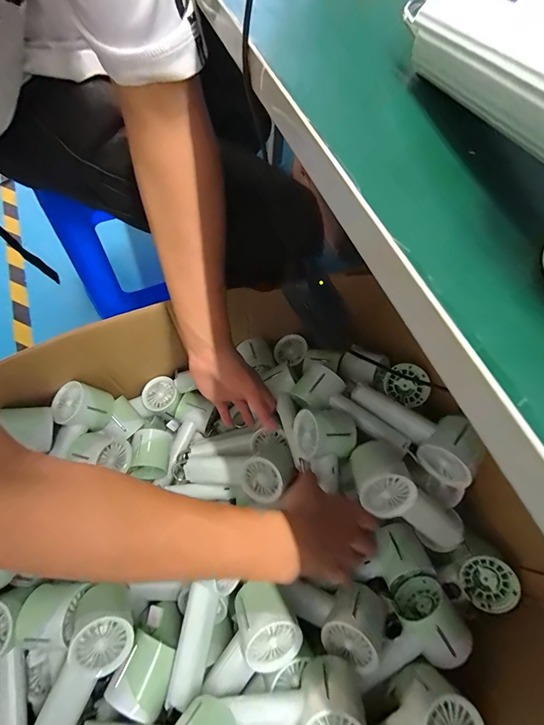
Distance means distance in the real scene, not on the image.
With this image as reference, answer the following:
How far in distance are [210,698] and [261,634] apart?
79mm

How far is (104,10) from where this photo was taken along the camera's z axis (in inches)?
7.78

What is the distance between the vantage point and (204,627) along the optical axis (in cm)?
37.0

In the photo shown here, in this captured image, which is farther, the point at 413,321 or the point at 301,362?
the point at 301,362

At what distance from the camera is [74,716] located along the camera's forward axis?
1.229ft

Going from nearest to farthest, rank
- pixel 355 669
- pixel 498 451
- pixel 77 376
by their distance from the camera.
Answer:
1. pixel 498 451
2. pixel 355 669
3. pixel 77 376

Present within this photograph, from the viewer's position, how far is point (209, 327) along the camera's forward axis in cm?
37.5

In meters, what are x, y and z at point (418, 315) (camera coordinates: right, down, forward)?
(0.052, -0.017, 0.118)

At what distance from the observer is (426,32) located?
14.1cm

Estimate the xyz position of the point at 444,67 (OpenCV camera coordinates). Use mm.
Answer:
(73, -125, 138)

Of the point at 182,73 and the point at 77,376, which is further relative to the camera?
the point at 77,376

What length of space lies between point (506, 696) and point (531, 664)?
0.160 feet

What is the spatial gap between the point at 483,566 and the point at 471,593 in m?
0.036

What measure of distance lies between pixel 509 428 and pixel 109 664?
45.9cm

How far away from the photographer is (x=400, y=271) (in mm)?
119

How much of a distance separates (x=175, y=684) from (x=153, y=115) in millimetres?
560

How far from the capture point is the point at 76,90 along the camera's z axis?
0.339 m

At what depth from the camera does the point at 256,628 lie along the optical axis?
356mm

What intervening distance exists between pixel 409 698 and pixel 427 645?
0.057 m

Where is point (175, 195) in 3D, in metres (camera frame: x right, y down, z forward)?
(-0.092, -0.158, 0.306)

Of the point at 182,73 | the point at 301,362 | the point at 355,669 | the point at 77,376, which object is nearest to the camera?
the point at 182,73

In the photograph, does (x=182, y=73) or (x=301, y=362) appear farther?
(x=301, y=362)

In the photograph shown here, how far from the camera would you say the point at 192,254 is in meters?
0.334
